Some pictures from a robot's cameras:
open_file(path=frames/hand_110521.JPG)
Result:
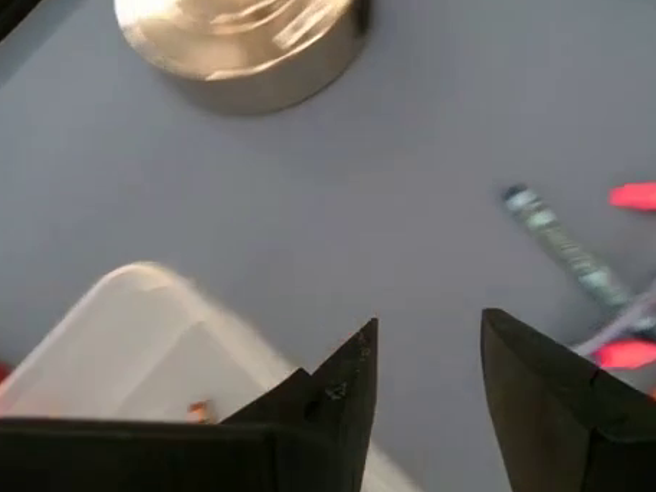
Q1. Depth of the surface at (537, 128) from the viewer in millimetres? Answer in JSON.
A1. {"answer_mm": 218}

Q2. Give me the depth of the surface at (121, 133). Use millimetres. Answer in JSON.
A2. {"answer_mm": 270}

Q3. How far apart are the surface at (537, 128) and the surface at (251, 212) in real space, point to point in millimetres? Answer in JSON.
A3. {"answer_mm": 147}

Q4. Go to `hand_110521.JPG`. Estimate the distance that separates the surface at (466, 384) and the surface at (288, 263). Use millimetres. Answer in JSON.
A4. {"answer_mm": 99}

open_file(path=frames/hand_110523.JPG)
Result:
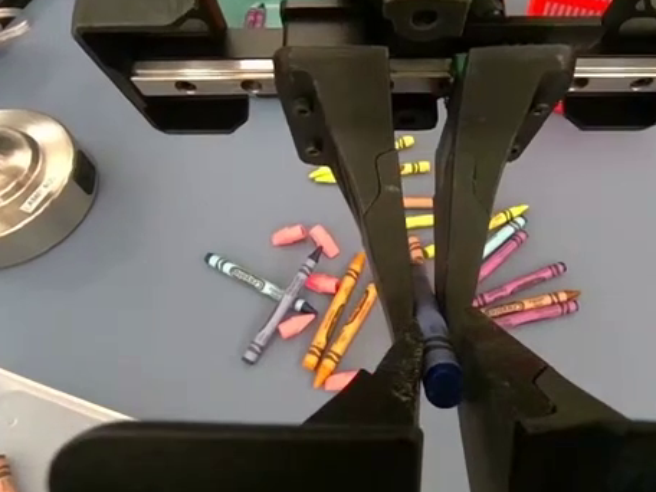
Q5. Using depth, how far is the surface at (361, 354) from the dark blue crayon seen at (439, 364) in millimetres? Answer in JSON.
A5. {"answer_mm": 225}

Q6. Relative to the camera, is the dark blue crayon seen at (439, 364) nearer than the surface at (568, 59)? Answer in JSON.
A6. {"answer": true}

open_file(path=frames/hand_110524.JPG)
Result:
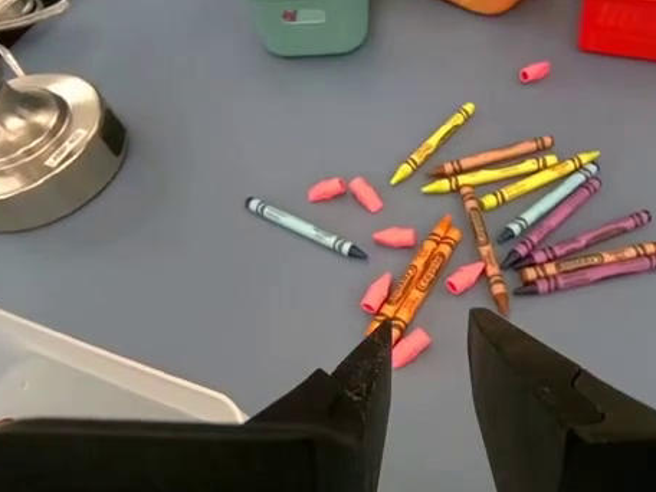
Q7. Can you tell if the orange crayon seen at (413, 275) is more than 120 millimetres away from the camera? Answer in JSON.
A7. {"answer": true}

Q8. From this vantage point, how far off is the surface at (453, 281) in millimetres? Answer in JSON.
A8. {"answer_mm": 256}

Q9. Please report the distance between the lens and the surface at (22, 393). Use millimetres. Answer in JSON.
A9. {"answer_mm": 272}

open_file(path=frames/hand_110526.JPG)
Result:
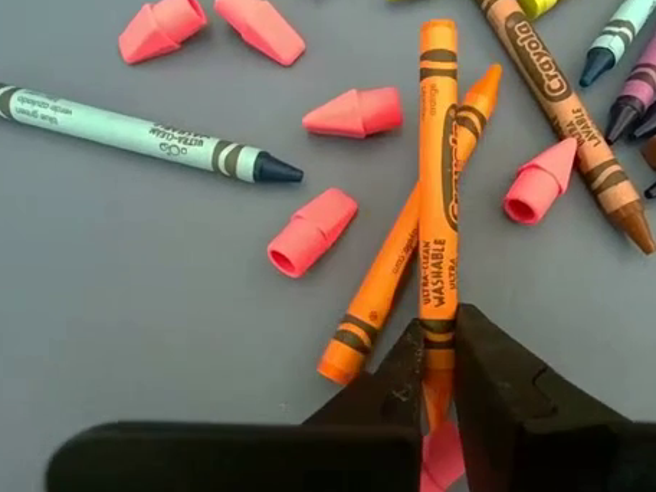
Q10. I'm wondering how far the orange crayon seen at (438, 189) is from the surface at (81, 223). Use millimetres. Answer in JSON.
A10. {"answer_mm": 89}

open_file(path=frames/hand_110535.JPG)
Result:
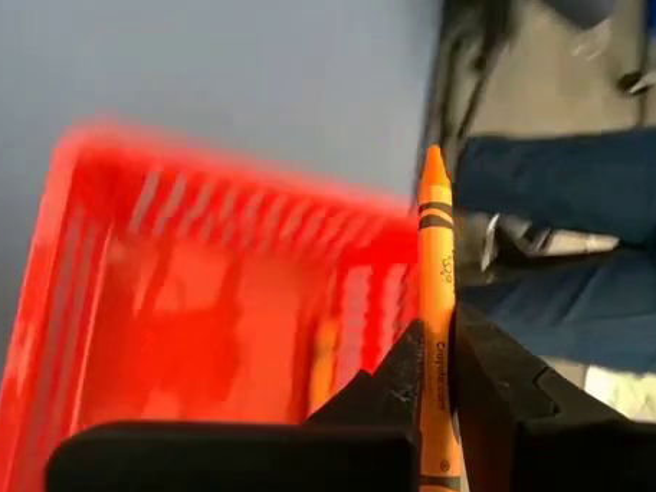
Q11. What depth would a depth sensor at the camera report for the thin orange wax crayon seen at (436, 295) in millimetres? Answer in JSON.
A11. {"answer_mm": 100}

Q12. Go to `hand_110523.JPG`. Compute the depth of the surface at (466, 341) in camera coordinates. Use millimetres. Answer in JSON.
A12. {"answer_mm": 85}

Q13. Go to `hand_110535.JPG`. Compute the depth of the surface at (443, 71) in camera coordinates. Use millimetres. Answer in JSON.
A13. {"answer_mm": 238}

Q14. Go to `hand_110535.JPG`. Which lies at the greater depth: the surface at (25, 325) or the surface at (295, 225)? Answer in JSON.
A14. {"answer": "surface at (295, 225)"}

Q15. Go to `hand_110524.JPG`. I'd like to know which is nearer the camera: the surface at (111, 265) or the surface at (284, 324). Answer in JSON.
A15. {"answer": "surface at (284, 324)"}

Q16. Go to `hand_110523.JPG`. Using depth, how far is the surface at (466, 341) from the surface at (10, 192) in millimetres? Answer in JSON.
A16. {"answer_mm": 362}

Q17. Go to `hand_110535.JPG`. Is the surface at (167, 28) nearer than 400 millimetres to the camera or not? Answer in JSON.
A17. {"answer": true}

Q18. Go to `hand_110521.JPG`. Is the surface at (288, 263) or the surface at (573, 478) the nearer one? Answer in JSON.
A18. {"answer": "surface at (573, 478)"}

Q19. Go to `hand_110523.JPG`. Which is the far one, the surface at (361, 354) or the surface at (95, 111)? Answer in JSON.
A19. {"answer": "surface at (95, 111)"}

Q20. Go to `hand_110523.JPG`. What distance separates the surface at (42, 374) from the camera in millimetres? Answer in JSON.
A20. {"answer_mm": 319}

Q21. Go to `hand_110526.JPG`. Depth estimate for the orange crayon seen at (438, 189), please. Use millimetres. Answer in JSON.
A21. {"answer_mm": 94}

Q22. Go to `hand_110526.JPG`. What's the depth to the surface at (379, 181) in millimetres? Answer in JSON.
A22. {"answer_mm": 119}

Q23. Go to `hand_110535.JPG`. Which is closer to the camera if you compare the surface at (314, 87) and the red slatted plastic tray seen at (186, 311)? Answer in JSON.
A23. {"answer": "red slatted plastic tray seen at (186, 311)"}

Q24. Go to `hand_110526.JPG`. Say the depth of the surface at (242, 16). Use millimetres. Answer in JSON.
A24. {"answer_mm": 126}

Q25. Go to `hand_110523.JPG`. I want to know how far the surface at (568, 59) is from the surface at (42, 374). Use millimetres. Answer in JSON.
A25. {"answer_mm": 346}

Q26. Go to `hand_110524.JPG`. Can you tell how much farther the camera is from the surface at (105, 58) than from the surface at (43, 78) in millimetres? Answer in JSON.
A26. {"answer_mm": 64}

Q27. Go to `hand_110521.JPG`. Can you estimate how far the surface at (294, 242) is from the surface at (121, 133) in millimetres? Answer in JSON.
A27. {"answer_mm": 122}

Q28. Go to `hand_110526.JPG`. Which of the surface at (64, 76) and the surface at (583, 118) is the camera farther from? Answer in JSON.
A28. {"answer": "surface at (64, 76)"}

